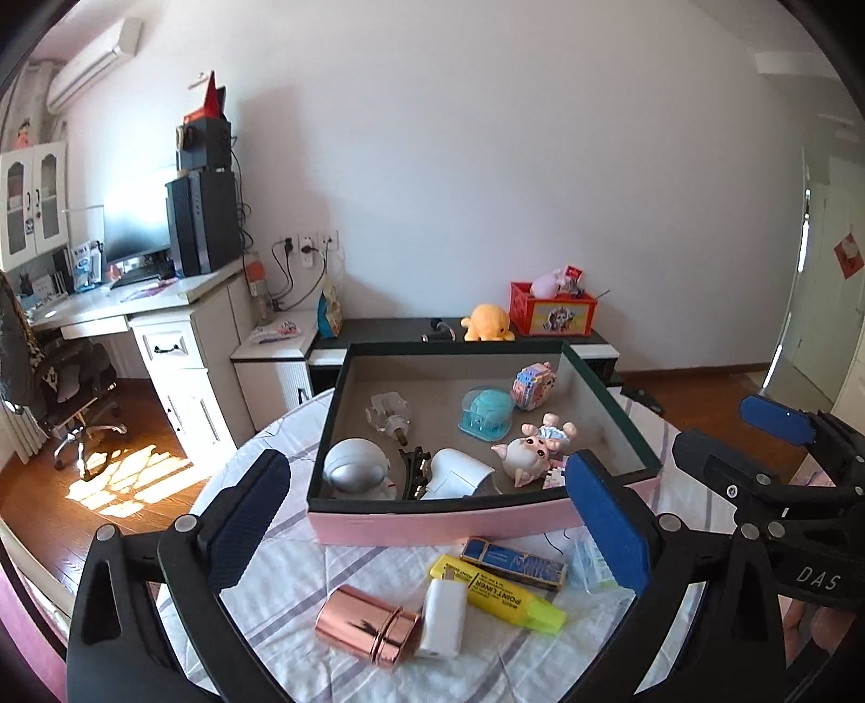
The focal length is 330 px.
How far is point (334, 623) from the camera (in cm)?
13.8
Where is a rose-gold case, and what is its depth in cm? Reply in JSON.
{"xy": [368, 625], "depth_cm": 13.8}
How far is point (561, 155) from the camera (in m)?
1.154
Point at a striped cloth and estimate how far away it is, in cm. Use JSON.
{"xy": [303, 546], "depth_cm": 21.7}
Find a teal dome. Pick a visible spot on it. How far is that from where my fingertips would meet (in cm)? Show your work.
Where the fingertips would meet: pixel (424, 442), depth ≈ 13.1 cm
Teal dome: pixel (487, 414), depth ≈ 32.4 cm
Forward = object depth − fingertip depth = 32.4 − 13.1 = 19.3 cm
Right of the fingertips ≈ 6.3 cm
Down from the fingertips ≈ 2.4 cm
Straight-line distance = √(forward² + right² + down²) = √(19.3² + 6.3² + 2.4²) = 20.4 cm
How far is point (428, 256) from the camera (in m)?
1.337
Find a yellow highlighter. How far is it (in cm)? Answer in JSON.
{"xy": [500, 592], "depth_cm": 17.9}
